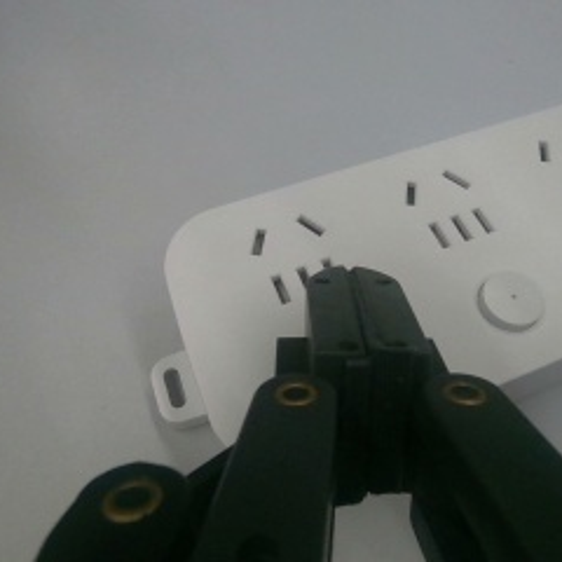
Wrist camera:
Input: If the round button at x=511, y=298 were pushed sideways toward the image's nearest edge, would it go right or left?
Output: Right.
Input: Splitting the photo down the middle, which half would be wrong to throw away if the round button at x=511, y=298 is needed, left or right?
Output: Right.
